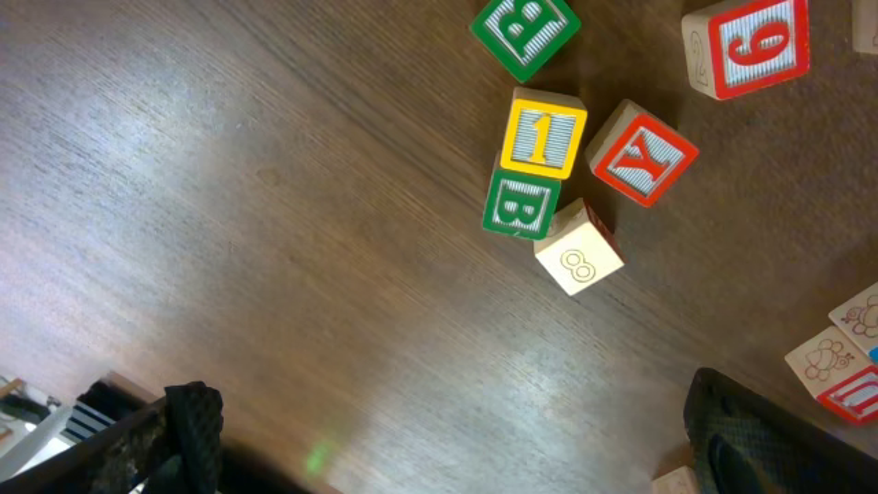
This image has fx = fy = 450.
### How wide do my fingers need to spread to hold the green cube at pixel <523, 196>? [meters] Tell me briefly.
Best guess: 0.030 m.

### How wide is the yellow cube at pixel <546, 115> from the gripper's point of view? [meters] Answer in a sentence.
It's about 0.030 m across.

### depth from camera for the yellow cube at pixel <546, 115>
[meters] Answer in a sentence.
I'd say 0.179 m.

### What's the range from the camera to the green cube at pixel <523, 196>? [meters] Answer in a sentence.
It's about 0.197 m away.

